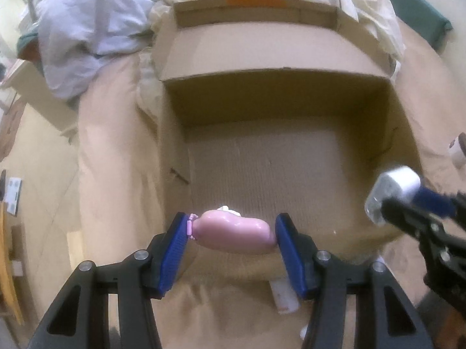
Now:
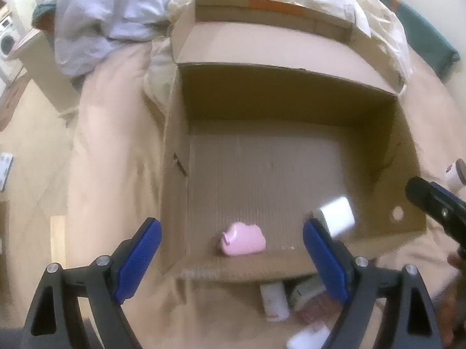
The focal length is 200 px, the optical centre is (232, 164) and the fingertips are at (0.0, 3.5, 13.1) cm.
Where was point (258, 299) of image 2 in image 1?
[270, 294]
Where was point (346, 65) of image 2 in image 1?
[333, 55]
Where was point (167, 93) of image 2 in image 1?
[158, 107]
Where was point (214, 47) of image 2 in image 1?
[198, 56]
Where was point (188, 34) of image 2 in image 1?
[171, 45]
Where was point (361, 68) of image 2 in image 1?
[350, 55]
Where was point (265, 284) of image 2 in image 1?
[274, 279]
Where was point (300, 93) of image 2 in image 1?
[290, 90]
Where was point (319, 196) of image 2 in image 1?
[319, 187]
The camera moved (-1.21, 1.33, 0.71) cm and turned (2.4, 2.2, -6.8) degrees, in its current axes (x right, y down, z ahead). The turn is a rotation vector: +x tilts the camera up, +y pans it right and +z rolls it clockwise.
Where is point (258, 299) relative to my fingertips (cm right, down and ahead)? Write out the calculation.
Same point in image 1: (270, 294)
Lens distortion: too large to triangulate
Depth ≈ 18.8 cm
Right of the camera ≈ 3.0 cm
Down from the camera ≈ 15.4 cm
Offset = (right, down, depth) - fingertips = (3.0, 15.4, 18.8) - (0.0, 3.5, 13.1) = (3.0, 11.9, 5.7) cm
Would the fingertips close on that exact spot? no
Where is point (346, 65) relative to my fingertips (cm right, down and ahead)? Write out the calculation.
Same point in image 1: (333, 55)
Lens distortion: too large to triangulate
Depth ≈ 20.6 cm
Right of the camera ≈ 14.8 cm
Down from the camera ≈ -12.8 cm
Offset = (right, down, depth) - fingertips = (14.8, -12.8, 20.6) - (0.0, 3.5, 13.1) = (14.8, -16.3, 7.5) cm
Would the fingertips close on that exact spot? no
